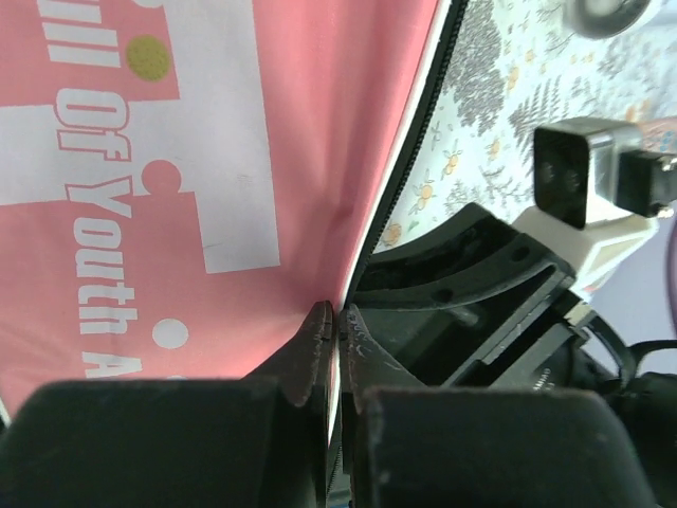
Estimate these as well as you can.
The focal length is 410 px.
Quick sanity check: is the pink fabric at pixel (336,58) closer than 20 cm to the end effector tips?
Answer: Yes
